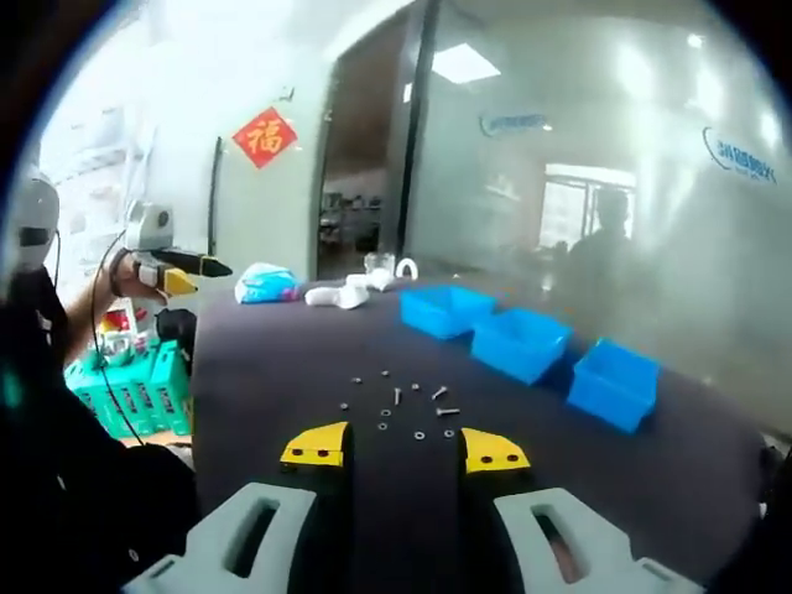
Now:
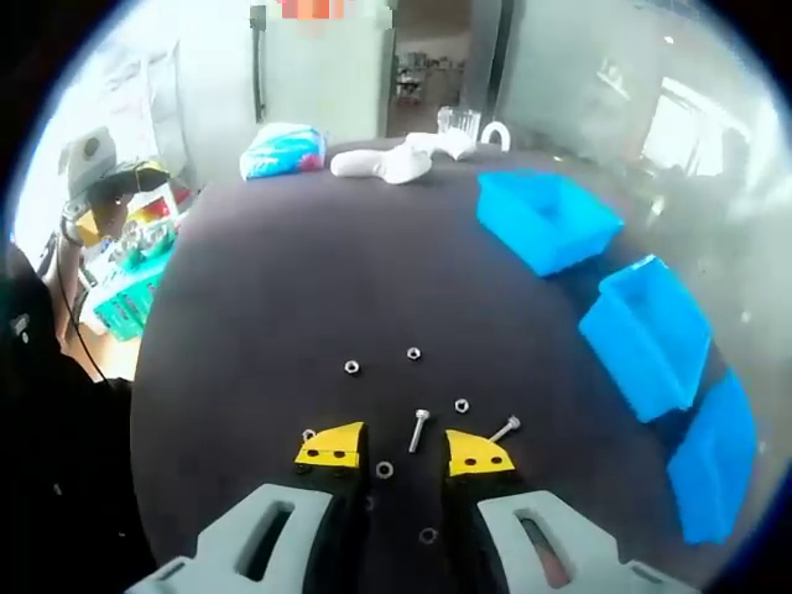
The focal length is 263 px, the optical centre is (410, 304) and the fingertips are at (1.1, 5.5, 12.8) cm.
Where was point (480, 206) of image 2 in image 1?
[403, 312]
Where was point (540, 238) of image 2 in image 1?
[440, 320]
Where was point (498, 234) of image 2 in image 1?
[415, 326]
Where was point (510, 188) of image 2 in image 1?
[420, 297]
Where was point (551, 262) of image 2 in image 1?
[448, 331]
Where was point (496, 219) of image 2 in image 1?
[413, 317]
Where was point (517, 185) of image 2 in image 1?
[424, 294]
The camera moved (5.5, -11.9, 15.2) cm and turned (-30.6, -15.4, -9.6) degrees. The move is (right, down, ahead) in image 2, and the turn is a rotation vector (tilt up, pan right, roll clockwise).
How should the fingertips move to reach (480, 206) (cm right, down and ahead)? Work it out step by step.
Same point in image 1: (403, 312)
Lens distortion: too large to triangulate
Depth by eye ≈ 26.8 cm
Right of the camera ≈ 7.7 cm
Down from the camera ≈ -10.9 cm
From the fingertips = (right, down, depth) - fingertips = (7.7, -10.9, 26.8) - (1.1, 5.5, 12.8) = (6.6, -16.4, 14.0) cm
Between the fingers? no
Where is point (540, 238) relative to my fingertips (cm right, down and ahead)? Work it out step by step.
Same point in image 1: (440, 320)
Lens distortion: too large to triangulate
Depth by eye ≈ 21.0 cm
Right of the camera ≈ 11.6 cm
Down from the camera ≈ -6.0 cm
From the fingertips = (right, down, depth) - fingertips = (11.6, -6.0, 21.0) - (1.1, 5.5, 12.8) = (10.5, -11.5, 8.2) cm
Between the fingers? no
